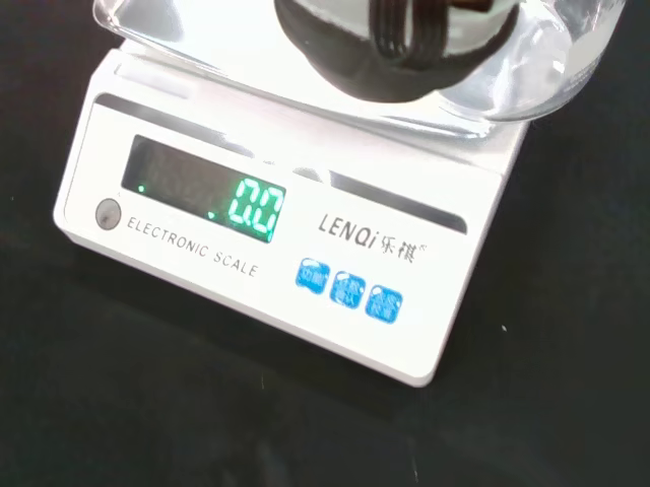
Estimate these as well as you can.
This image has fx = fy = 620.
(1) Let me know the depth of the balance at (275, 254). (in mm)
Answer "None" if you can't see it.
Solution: The camera is 265 mm from the balance at (275, 254).
